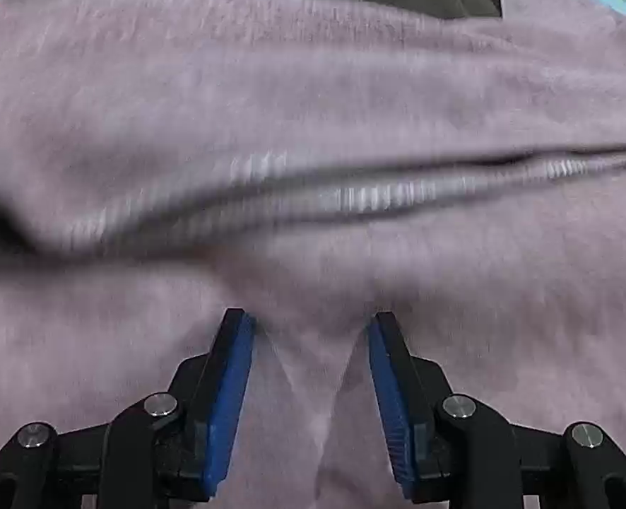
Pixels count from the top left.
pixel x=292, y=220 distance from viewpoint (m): 0.123
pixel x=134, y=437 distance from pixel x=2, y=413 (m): 0.062
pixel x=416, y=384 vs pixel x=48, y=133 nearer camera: pixel x=416, y=384
